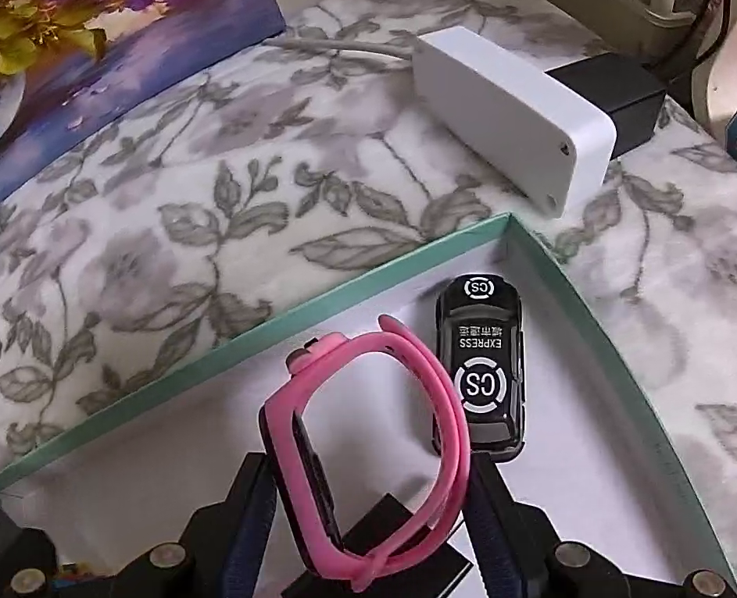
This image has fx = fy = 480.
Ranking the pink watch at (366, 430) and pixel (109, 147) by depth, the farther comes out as pixel (109, 147).
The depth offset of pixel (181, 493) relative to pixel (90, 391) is -4 cm.
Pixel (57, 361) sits 23 cm from the camera.
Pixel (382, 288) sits 19 cm from the camera.
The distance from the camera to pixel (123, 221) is 27 cm.
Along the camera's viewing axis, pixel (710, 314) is 17 cm out.
